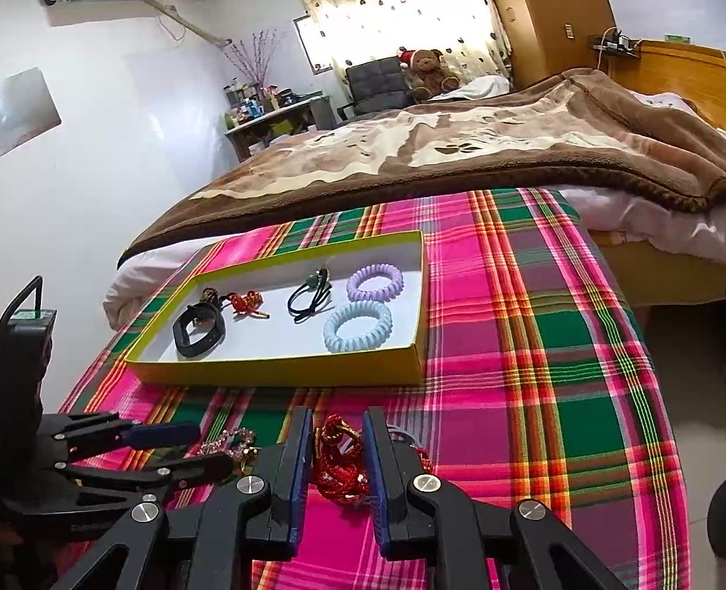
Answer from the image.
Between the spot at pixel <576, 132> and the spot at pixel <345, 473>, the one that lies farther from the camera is the spot at pixel <576, 132>.
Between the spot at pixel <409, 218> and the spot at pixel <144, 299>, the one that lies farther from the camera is the spot at pixel <144, 299>.
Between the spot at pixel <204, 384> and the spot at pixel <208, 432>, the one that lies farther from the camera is the spot at pixel <204, 384>.
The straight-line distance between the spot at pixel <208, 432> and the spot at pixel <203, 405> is 31 mm.
